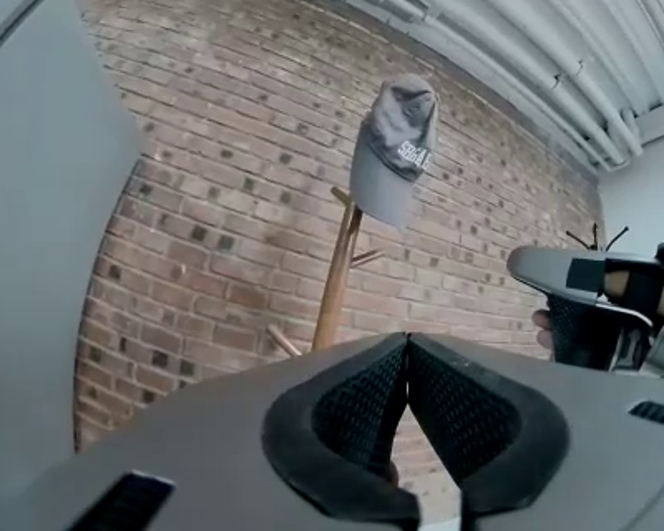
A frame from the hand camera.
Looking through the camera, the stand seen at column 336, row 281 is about 0.414 m away.
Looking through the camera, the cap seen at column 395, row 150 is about 0.325 m away.
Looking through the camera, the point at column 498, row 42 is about 0.708 m away.
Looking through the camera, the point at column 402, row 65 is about 0.884 m away.
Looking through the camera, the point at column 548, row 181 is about 1.062 m away.
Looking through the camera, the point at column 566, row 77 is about 0.737 m away.
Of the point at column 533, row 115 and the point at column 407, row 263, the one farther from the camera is the point at column 533, row 115.
